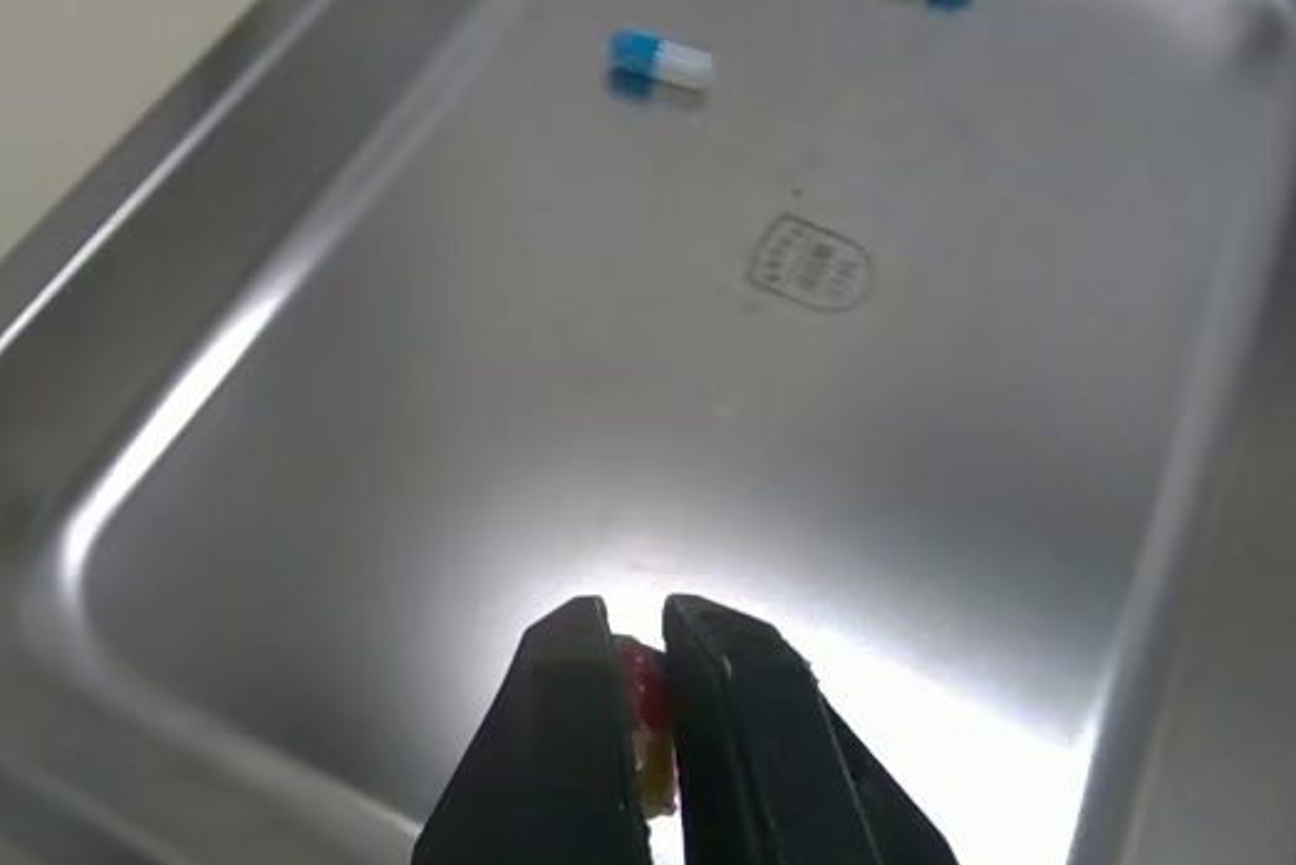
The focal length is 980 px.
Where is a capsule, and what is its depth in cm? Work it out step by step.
Location: (638, 53)
Edge pixels: (611, 47), (712, 72)
Size in the image = √((712 − 611)² + (72 − 47)²) = 104 px
Real size ≈ 2.3 cm
Depth = focal length × real size / size in the image = 980 × 2.3 / 104 = 21.7 cm
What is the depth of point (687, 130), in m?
0.21
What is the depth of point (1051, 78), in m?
0.21
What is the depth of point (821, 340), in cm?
18.3
